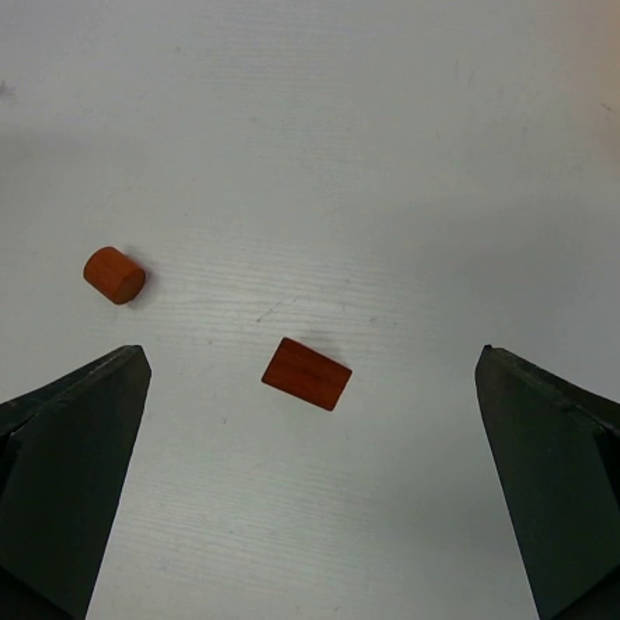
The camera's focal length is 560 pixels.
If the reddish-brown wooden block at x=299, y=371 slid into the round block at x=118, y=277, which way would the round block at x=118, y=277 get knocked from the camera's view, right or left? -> Left
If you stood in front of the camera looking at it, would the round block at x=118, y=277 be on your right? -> Yes
